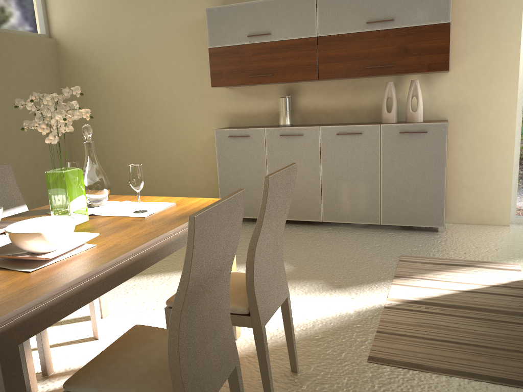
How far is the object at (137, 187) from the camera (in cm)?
218.6
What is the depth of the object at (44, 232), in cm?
164.3
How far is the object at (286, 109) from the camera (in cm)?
469.1
